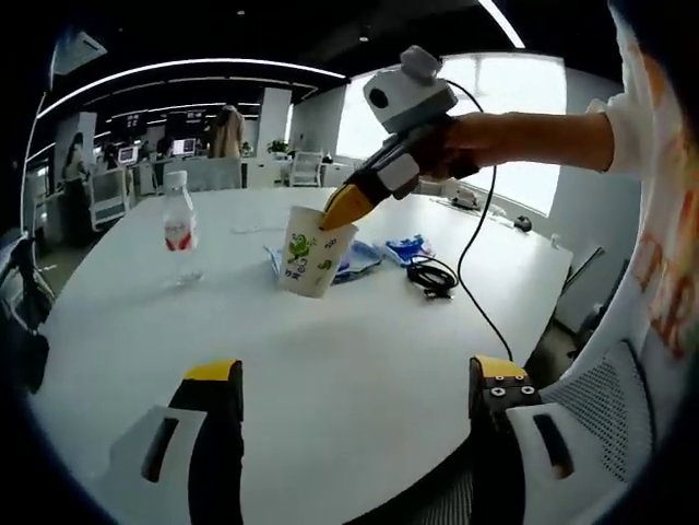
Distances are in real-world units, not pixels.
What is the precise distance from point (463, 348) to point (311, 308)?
0.716 feet

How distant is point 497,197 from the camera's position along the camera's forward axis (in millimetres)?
2011

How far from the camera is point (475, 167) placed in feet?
0.70

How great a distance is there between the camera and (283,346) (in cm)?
24.1

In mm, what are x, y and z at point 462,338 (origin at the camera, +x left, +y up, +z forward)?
(-153, -113, 293)

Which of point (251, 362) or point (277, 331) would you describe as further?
point (277, 331)

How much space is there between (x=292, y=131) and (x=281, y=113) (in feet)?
3.74

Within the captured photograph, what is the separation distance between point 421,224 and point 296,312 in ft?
2.09

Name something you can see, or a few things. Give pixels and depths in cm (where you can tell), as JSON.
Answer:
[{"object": "white table", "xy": [360, 361], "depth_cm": 24.0}, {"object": "clear water bottle", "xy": [179, 228]}, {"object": "white paper cup", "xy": [315, 255], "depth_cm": 21.3}, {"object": "coiled black cable", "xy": [434, 276]}]

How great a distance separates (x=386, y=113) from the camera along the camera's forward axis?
0.622ft

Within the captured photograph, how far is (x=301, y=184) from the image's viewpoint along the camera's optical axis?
3.27m

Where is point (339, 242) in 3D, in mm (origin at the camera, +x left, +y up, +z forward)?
(16, 16, 218)

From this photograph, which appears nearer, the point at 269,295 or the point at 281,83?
the point at 269,295

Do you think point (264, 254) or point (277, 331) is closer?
point (277, 331)

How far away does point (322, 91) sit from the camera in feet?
15.29

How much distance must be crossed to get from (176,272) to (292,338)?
0.22 m

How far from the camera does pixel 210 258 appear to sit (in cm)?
38.0

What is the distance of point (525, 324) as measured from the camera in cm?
33.3
